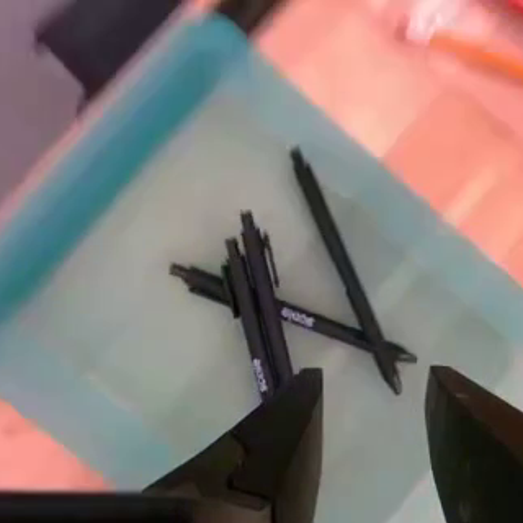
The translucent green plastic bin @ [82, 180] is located 21.5 centimetres from the end effector's fingertips.
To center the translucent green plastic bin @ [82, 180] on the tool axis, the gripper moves 13.3 centimetres to the left and 2.2 centimetres up.
